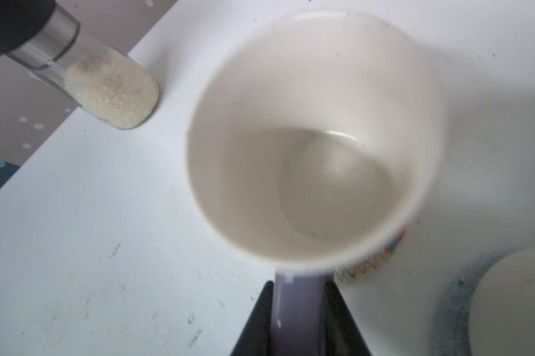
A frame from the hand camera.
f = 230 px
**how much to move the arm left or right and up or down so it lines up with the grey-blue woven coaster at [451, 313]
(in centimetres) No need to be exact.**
8 to the right, 3 down

